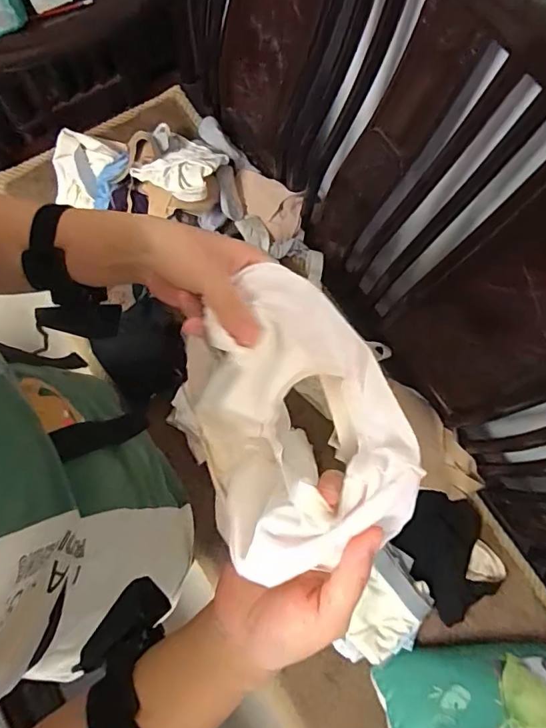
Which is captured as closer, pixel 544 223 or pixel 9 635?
pixel 9 635

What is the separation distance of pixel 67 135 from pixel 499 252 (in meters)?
0.92

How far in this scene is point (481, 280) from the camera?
0.66m

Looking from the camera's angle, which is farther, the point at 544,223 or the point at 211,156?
the point at 211,156

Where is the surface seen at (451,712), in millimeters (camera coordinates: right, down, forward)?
(264, 513, 791)

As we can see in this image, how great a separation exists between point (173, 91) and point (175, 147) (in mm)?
237

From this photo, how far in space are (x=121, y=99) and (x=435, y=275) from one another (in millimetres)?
845

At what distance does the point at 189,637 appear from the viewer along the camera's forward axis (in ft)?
1.11

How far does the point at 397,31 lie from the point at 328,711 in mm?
1068

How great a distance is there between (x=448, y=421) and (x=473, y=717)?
1.433 ft

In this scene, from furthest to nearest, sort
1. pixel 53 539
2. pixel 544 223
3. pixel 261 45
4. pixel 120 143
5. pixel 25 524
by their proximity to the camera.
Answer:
pixel 120 143
pixel 261 45
pixel 544 223
pixel 53 539
pixel 25 524

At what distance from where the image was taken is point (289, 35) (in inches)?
29.09

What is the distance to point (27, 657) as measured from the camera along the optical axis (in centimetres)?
39.8

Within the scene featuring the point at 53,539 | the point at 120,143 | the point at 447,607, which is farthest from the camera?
the point at 120,143

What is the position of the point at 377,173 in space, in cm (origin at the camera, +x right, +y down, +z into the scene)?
(16.3, -30.3, 74.3)

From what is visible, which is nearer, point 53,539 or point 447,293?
point 53,539

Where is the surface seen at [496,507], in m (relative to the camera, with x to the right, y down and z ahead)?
(0.425, 0.265, 0.972)

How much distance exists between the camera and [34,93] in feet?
3.26

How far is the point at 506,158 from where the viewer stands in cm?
55.3

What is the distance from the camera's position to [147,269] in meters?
0.35

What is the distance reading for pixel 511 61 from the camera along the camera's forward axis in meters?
0.47

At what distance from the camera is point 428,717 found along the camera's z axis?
0.80 m

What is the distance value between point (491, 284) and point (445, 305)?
92 mm
